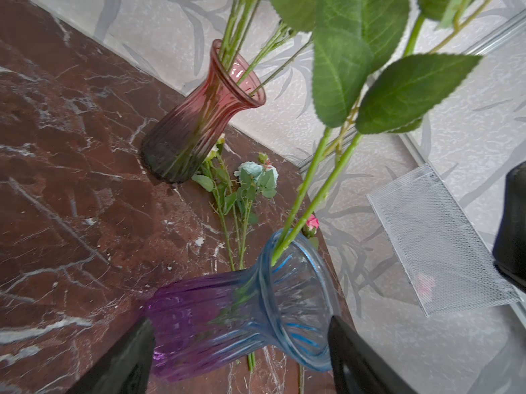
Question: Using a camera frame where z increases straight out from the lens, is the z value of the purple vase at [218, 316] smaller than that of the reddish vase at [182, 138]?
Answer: yes

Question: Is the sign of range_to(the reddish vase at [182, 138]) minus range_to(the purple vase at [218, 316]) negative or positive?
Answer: positive

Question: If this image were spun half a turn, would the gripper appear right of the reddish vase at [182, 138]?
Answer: no

